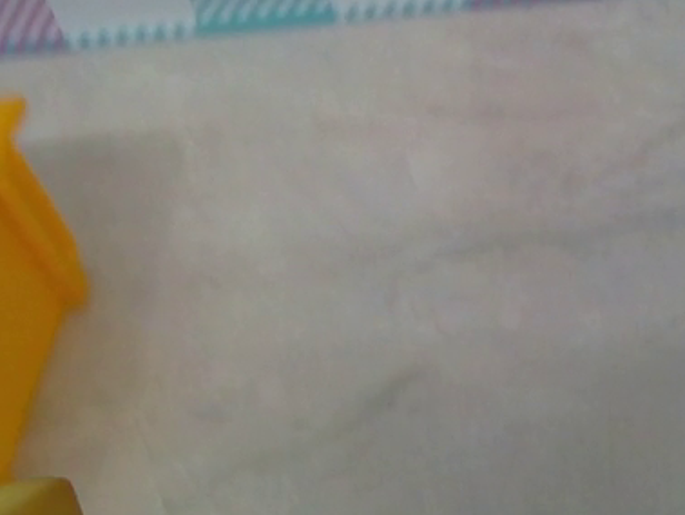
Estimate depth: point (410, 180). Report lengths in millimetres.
Close to 324 millimetres.
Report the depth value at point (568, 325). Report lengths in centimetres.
It's roughly 25.8 centimetres from the lens.
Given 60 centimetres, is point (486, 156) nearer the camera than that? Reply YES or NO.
YES.
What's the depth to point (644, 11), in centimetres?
Around 39.0 centimetres.
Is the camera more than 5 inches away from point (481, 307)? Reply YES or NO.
YES.
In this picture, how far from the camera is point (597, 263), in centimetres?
It's about 27.5 centimetres away.
